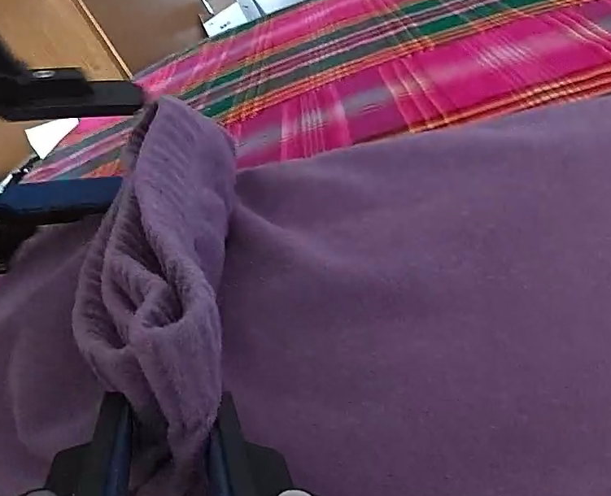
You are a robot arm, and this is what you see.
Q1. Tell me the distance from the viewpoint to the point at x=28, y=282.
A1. about 7.7 in

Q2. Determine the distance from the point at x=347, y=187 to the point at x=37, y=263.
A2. about 5.6 in

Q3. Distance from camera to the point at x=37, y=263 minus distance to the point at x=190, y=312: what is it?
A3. about 3.4 in

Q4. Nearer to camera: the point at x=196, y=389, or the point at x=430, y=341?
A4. the point at x=196, y=389

